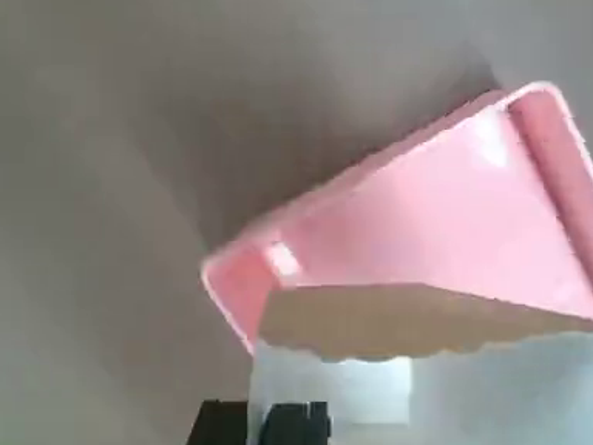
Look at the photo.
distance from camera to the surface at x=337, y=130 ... 447 mm
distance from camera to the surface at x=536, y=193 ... 444 mm
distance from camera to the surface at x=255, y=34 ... 434 mm
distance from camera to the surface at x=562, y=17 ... 409 mm
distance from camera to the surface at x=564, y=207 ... 430 mm
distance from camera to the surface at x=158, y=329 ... 511 mm
